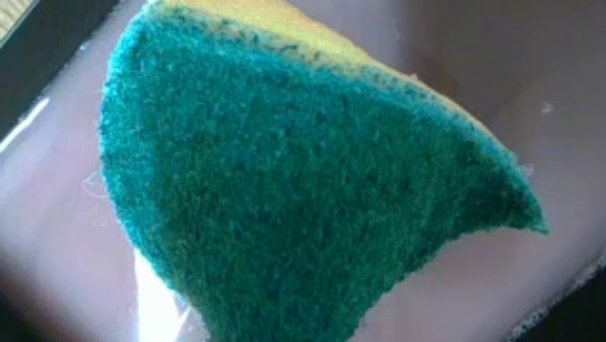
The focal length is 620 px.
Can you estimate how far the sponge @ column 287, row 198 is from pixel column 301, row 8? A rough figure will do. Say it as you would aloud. Fourteen centimetres
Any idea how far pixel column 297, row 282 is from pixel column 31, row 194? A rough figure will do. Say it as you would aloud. Seventeen centimetres
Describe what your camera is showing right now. A sponge with a rough green scouring side and a yellow side fills much of the view. Behind it is a smooth, shiny, pinkish-grey surface with some bright reflections, and there are dark areas at the corners of the picture.
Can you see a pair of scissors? No, there are no scissors in view.
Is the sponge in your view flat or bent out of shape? The sponge is bent out of shape, with its edges curving inward.
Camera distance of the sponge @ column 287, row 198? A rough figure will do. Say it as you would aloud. Seven centimetres
